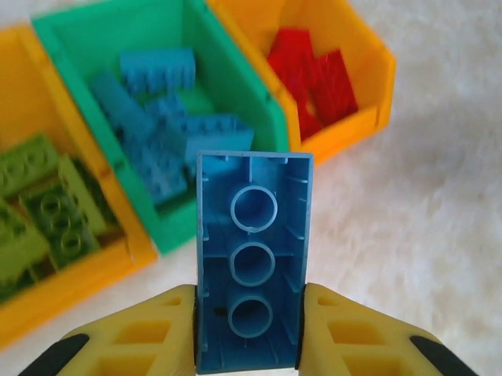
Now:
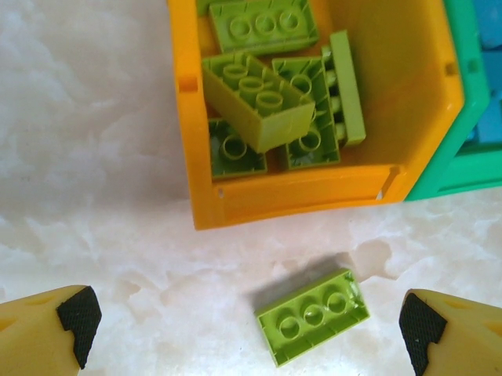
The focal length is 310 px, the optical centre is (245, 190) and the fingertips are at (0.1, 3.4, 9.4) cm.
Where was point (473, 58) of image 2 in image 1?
[117, 156]
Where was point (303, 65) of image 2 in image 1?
[47, 188]
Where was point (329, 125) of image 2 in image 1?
[83, 225]
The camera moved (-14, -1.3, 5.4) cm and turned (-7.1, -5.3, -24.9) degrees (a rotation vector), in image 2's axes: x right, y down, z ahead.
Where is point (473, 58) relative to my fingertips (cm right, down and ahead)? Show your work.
In image 1: (117, 156)
Lens distortion: small
Without the rotation = (117, 156) rotated by (7.1, 5.3, 24.9) degrees = (179, 74)
Disparity in x = 179 - 473 = -294 px
Pixels from centre = 179 - 245 = -66 px
Depth = (focal length · move right - pixels from centre · move ahead) / disparity = (310 · (-14) - (-66) · 5.4) / (-294) = (-4340 - (-356.4)) / (-294) = -3983.6 / (-294) = 13.5 cm
Right of the camera ≈ 10.1 cm
Down from the camera ≈ -5.9 cm
Offset = (right, down, depth) - fingertips = (10.1, -5.9, 13.5) - (0.1, 3.4, 9.4) = (10.0, -9.3, 4.1) cm
Between the fingers? no
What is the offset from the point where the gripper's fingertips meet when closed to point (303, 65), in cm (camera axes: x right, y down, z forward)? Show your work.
In image 1: (47, 188)
Lens distortion: small
Without the rotation = (47, 188) rotated by (7.1, 5.3, 24.9) degrees = (107, 76)
Disparity in x = 107 - 303 = -196 px
Pixels from centre = 107 - 245 = -138 px
Depth = (focal length · move right - pixels from centre · move ahead) / disparity = (310 · (-14) - (-138) · 5.4) / (-196) = (-4340 - (-745.2)) / (-196) = -3594.8 / (-196) = 18.3 cm
Right of the camera = (x - centre x) · depth / focal length = (303 - 245) · 18.3 / 310 = 3.4 cm
Down from the camera = (y - centre y) · depth / focal length = (65 - 190) · 18.3 / 310 = -7.4 cm
Offset = (right, down, depth) - fingertips = (3.4, -7.4, 18.3) - (0.1, 3.4, 9.4) = (3.3, -10.8, 8.9) cm
Between the fingers? no
